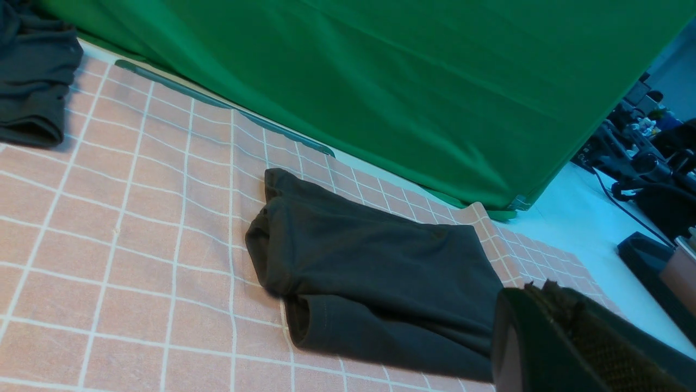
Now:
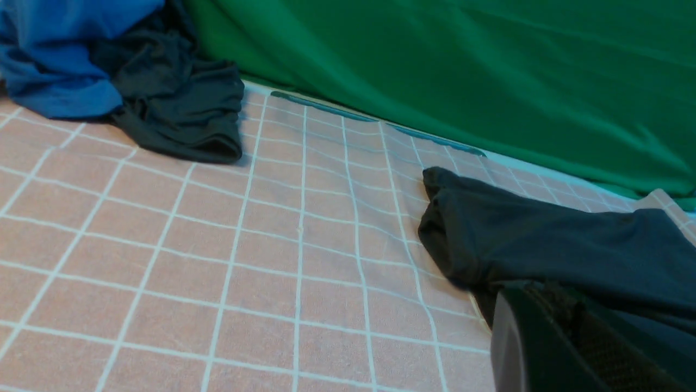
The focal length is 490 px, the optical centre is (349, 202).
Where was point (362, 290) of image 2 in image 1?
[171, 300]
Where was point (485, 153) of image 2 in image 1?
[334, 152]
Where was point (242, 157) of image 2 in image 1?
[64, 141]
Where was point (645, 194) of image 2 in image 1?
[467, 203]
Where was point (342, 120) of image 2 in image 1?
[192, 102]
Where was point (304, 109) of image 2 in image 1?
[151, 85]
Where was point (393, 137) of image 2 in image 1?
[244, 129]
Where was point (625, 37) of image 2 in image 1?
[467, 67]
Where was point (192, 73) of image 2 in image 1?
[18, 33]
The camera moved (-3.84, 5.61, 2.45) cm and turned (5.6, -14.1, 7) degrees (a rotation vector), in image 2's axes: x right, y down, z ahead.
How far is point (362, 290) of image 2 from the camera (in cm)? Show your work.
Match in image 1: (171, 300)
Lens distortion: small
Without the rotation = (171, 300) rotated by (-5.6, 14.1, -7) degrees = (311, 358)
Shift in y = 358 - 290 = 68 px
Pixels from centre = 358 - 202 = 156 px
Depth = (focal length * move down - pixels from centre * move ahead) / shift = (490 * 5.61 - 156 * 2.45) / 68 = (2748.9 - 382.2) / 68 = 2366.7 / 68 = 34.8 cm
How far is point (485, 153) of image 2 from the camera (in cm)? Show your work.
Match in image 1: (334, 152)
Lens distortion: small
Without the rotation = (334, 152) rotated by (-5.6, 14.1, -7) degrees = (453, 194)
Shift in y = 194 - 153 = 41 px
Pixels from centre = 194 - 202 = -8 px
Depth = (focal length * move down - pixels from centre * move ahead) / shift = (490 * 5.61 - (-8) * 2.45) / 41 = (2748.9 - (-19.6)) / 41 = 2768.5 / 41 = 67.5 cm
